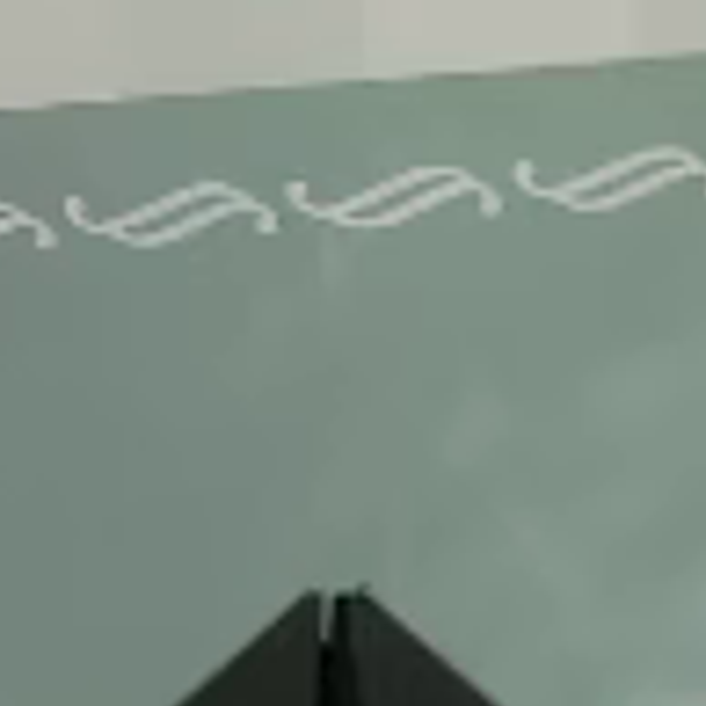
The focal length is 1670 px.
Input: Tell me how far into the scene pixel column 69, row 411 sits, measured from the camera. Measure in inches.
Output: about 11.4 in
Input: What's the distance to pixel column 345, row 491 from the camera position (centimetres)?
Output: about 29.5 cm
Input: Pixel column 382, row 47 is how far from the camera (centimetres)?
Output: about 26.7 cm
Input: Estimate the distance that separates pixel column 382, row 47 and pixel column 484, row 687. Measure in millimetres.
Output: about 120 mm
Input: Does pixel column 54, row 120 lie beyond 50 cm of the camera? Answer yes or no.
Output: no
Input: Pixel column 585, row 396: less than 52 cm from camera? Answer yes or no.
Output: yes
